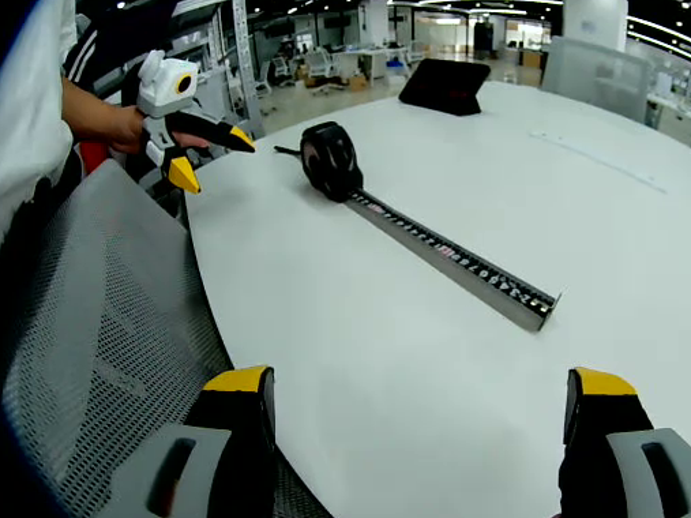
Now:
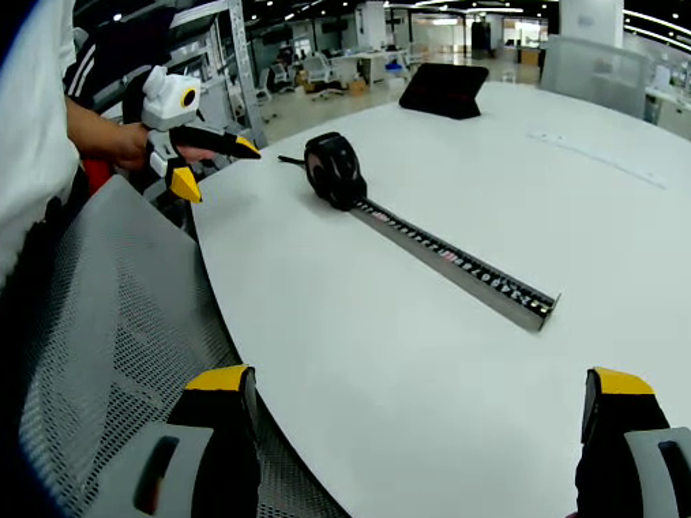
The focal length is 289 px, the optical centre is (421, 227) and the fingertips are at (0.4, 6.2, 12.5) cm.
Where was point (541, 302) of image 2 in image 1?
[541, 301]
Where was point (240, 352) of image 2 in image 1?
[225, 343]
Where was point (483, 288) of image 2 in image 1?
[481, 285]
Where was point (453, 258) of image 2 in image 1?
[450, 253]
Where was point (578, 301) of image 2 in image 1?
[577, 301]
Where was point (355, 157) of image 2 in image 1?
[351, 147]
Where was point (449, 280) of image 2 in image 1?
[446, 276]
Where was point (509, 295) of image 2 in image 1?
[507, 292]
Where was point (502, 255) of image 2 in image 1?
[501, 252]
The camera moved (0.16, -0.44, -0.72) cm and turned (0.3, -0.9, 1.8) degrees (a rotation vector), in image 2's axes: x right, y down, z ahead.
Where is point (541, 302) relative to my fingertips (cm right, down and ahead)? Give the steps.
In image 1: (541, 301)
Lens distortion: small
Corrected for the turn = (541, 301) rotated by (-0.3, 0.9, -1.8) degrees = (549, 299)
Disparity in x = 549 - 541 = 8 px, too small to triangulate
Depth by eye: about 20.0 cm
Right of the camera: about 9.1 cm
Down from the camera: about 5.6 cm
Offset = (right, down, depth) - fingertips = (9.1, 5.6, 20.0) - (0.4, 6.2, 12.5) = (8.7, -0.6, 7.5) cm
Between the fingers? no
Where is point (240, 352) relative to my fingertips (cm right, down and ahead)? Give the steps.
In image 1: (225, 343)
Lens distortion: too large to triangulate
Depth by eye: about 18.5 cm
Right of the camera: about -14.6 cm
Down from the camera: about 10.1 cm
Offset = (right, down, depth) - fingertips = (-14.6, 10.1, 18.5) - (0.4, 6.2, 12.5) = (-15.0, 3.9, 6.0) cm
Between the fingers? no
